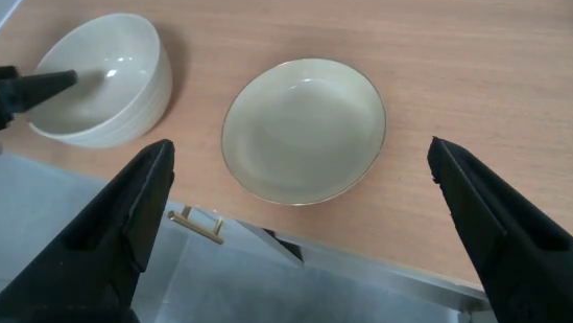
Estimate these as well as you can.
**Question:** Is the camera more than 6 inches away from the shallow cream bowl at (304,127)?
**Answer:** Yes.

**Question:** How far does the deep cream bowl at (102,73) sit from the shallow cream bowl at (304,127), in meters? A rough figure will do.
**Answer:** Approximately 0.24 meters.

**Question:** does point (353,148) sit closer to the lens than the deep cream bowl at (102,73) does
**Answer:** Yes.

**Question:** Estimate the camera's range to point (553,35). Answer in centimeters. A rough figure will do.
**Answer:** 30 centimeters or so.

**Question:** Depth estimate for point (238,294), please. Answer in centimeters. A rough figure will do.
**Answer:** Roughly 101 centimeters.

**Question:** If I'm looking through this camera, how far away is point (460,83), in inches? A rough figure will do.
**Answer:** About 12 inches from the camera.

